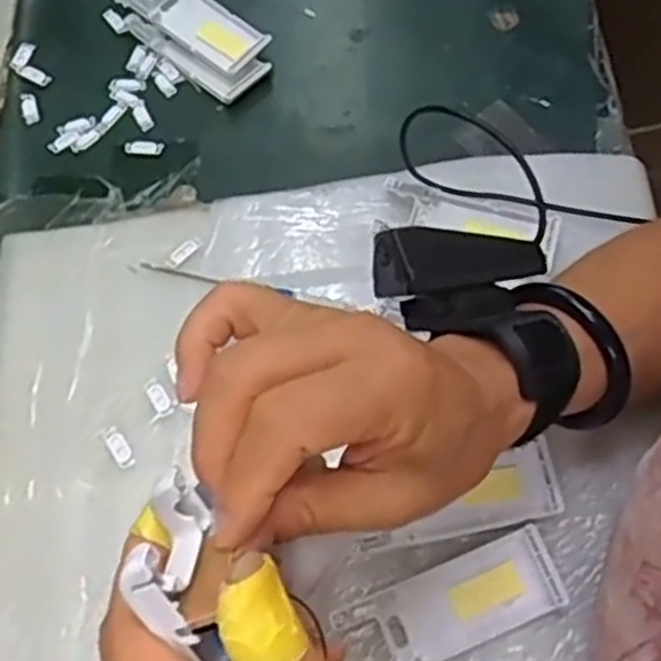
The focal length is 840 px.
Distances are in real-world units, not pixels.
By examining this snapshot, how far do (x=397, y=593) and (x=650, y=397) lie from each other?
0.155 m

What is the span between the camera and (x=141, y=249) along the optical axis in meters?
0.491

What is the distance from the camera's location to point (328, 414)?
9.50 inches

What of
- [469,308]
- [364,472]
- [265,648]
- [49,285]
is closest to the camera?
[265,648]

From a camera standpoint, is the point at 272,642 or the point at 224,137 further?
the point at 224,137

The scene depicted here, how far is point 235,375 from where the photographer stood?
25.1cm

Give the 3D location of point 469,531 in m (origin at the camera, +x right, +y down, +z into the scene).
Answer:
(0.068, 0.098, 0.412)

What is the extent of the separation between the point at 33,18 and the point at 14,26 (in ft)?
0.046

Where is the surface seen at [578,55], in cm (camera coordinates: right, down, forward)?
(16.8, -18.6, 54.5)

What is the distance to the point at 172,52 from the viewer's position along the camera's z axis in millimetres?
560

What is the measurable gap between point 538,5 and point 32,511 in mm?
448

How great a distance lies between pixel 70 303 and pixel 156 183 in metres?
0.095

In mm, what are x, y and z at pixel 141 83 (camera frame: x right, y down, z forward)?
(-125, -164, 556)

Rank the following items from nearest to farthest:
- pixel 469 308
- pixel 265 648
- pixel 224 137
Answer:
pixel 265 648 < pixel 469 308 < pixel 224 137

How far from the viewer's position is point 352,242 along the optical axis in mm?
484

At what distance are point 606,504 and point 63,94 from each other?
420 mm

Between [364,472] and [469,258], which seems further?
[469,258]

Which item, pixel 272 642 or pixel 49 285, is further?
pixel 49 285

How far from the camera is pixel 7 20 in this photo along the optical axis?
57.8 centimetres

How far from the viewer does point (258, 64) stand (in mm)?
545

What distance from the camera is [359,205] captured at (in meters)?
0.495

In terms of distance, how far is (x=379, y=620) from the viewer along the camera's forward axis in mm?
399
